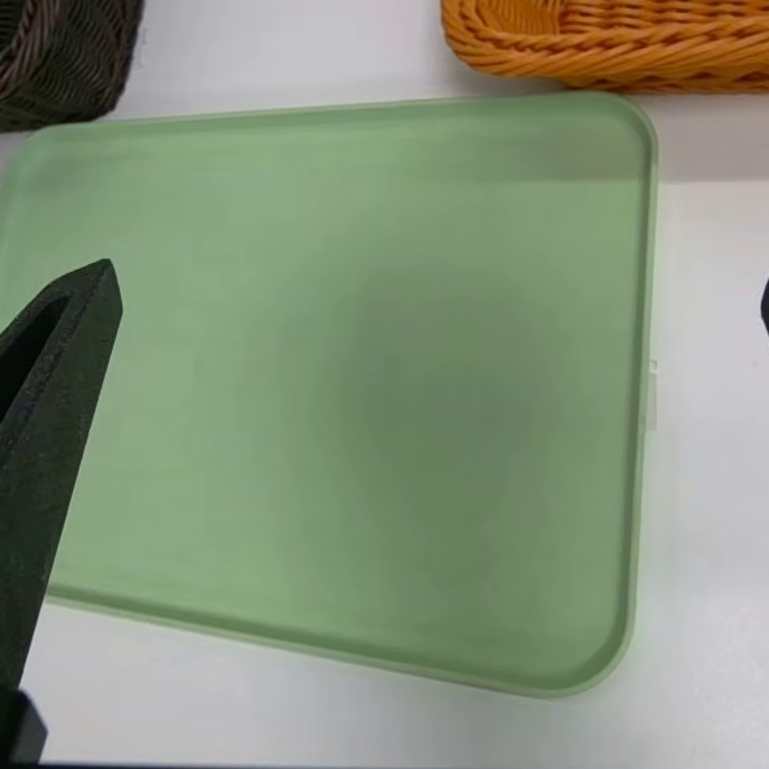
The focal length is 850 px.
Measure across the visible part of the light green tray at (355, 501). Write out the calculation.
Real span ~ 27.2 cm
Opposite edges: (285, 645), (311, 111)
Span in pixels = sqrt((311 - 285)**2 + (645 - 111)**2) = 535 px
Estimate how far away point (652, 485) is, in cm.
34.9
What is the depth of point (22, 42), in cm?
42.1
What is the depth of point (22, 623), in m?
0.084
